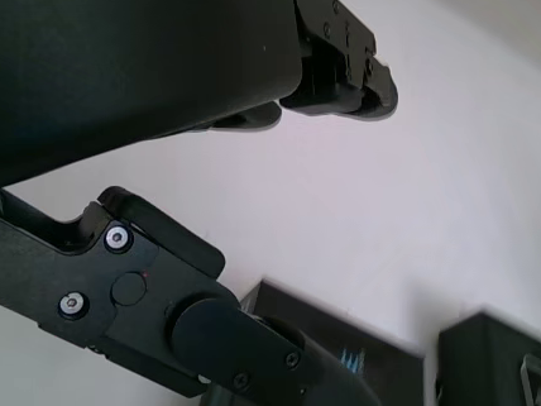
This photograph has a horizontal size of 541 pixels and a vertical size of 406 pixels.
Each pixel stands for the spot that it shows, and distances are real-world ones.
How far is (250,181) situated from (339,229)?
0.196 ft

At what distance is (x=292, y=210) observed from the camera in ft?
0.918

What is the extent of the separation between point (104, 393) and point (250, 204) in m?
0.118

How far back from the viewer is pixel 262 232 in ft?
0.863

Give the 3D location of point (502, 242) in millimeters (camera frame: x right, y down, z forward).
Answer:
(161, 27, 349)

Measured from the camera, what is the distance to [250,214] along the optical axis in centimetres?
26.4

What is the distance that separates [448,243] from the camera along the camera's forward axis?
12.89 inches

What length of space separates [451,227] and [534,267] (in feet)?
0.232

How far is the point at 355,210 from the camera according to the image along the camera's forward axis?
303 mm

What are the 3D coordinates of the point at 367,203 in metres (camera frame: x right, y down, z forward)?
(0.060, 0.000, 0.310)

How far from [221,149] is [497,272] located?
0.661ft

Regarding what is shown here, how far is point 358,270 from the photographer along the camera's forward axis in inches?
11.15

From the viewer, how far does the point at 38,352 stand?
19.1cm

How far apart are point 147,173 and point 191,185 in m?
0.023

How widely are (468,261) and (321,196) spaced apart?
0.112m

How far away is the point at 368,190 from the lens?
1.038ft

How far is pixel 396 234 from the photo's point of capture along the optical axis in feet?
1.017

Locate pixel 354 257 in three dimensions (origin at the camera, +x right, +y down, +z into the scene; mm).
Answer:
(48, 31, 286)
